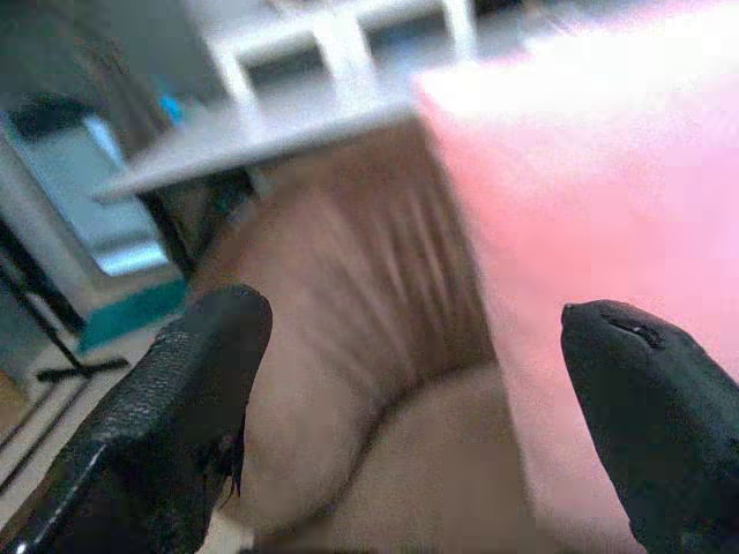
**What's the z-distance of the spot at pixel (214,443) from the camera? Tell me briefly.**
Depth: 0.072 m.

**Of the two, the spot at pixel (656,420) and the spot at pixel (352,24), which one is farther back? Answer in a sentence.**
The farther one is the spot at pixel (352,24).

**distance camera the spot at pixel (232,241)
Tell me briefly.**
Depth: 0.604 m.

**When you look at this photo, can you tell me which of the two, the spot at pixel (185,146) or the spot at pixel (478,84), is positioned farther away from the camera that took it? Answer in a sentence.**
The spot at pixel (185,146) lies farther out.

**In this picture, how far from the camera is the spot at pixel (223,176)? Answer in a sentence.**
It's roughly 0.816 m from the lens.

